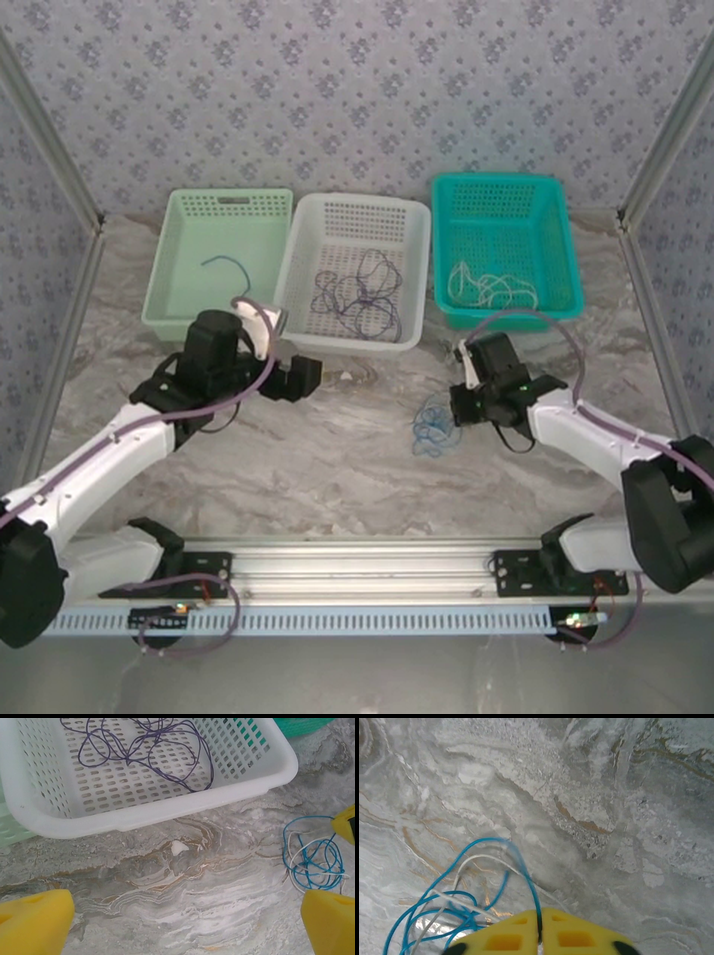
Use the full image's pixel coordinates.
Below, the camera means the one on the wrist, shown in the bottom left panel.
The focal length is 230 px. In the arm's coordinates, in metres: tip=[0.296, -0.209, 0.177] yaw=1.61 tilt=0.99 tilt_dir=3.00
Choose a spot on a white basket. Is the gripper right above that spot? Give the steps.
White basket: at (169, 807)
Going straight down, the gripper lands at: (143, 928)
Offset right in the picture ≈ 0.001 m
Offset up in the picture ≈ 0.076 m
Picture right, in the arm's axes = (cos(yaw), sin(yaw)) = (cos(1.61), sin(1.61)) = (-0.039, 0.999)
Picture up, in the arm's axes = (-sin(yaw), cos(yaw)) = (-0.999, -0.039)
Move = offset right × picture right + offset up × picture up = 0.001 × (-0.039, 0.999) + 0.076 × (-0.999, -0.039) = (-0.076, -0.002) m
Target = tip + move = (0.296, -0.209) + (-0.076, -0.002) = (0.220, -0.211) m
Length of the move = √((-0.076)² + (-0.002)²) = 0.076 m
Lined up (within 0.02 m)? 0.076 ≥ 0.02, so no
